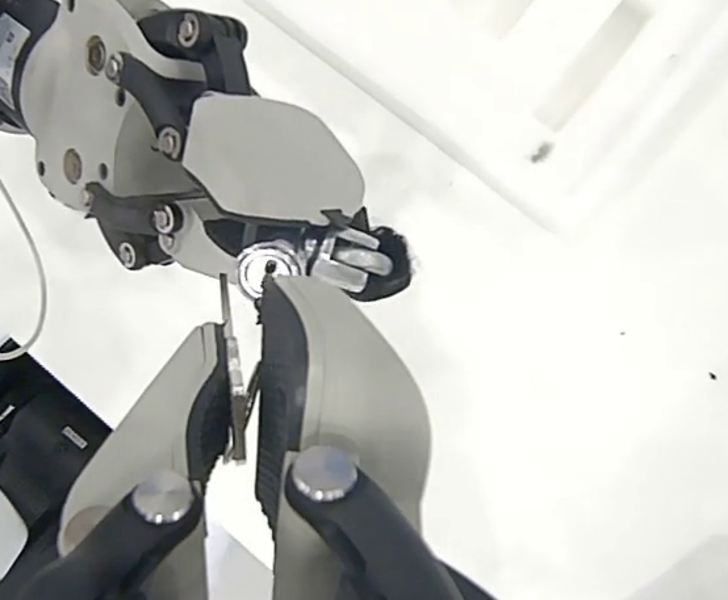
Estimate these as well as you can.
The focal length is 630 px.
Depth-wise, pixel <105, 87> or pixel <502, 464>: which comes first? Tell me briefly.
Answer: Pixel <105, 87> is nearer the lens.
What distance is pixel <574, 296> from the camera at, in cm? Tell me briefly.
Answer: It's 50.7 cm away.
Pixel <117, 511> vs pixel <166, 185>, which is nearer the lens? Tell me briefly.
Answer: pixel <117, 511>
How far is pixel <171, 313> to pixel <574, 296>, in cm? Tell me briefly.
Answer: That's roughly 32.1 cm.
